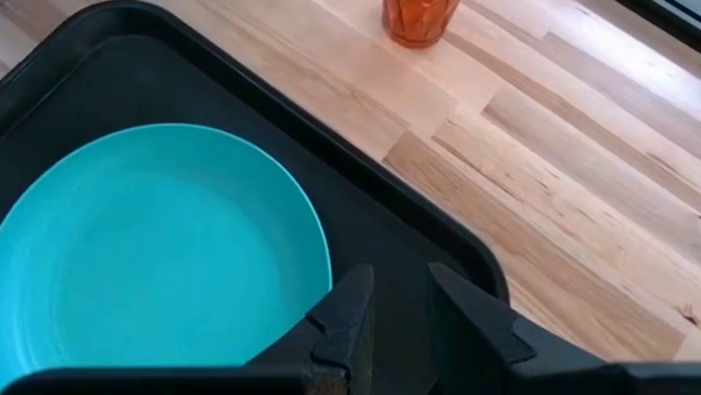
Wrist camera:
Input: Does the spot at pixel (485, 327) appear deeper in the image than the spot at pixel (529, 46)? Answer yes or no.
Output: No.
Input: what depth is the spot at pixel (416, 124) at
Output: 368 millimeters.
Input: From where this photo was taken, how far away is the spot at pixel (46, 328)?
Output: 316 millimeters.
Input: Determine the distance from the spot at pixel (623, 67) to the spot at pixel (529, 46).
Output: 90 millimeters.
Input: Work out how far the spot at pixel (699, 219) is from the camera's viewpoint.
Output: 346 millimeters.
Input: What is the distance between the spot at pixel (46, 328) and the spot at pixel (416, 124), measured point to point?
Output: 339 millimeters.
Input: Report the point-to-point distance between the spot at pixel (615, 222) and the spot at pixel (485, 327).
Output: 345 millimeters.
